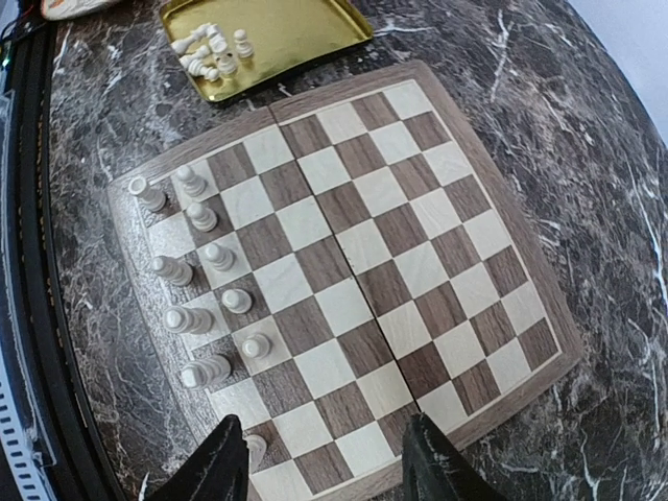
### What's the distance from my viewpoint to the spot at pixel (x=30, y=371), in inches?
8.8 in

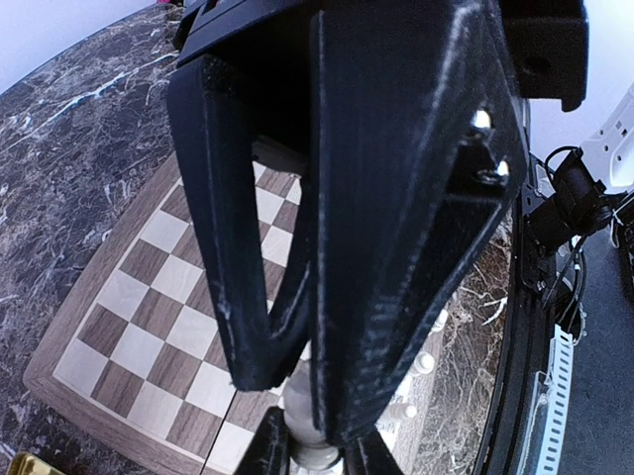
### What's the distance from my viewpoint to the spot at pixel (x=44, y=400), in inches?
6.5 in

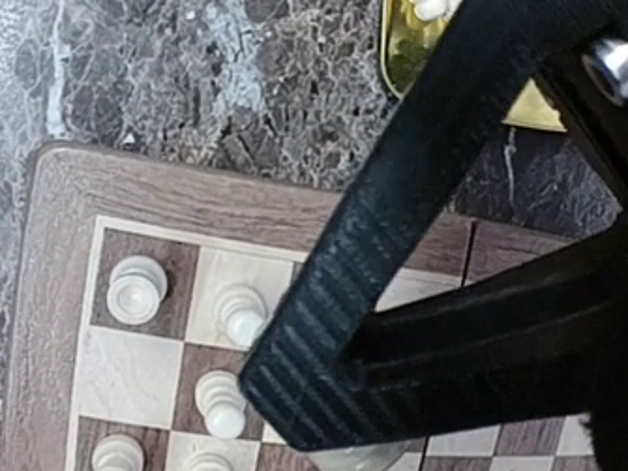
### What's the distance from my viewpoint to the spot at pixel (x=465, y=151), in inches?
2.5 in

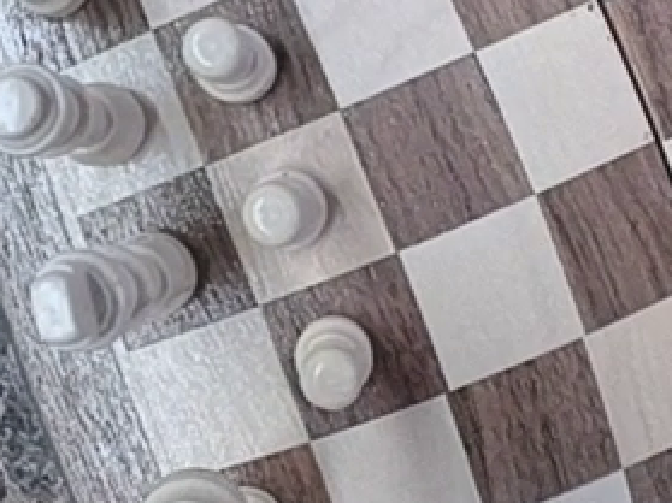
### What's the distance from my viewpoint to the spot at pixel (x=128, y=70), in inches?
6.5 in

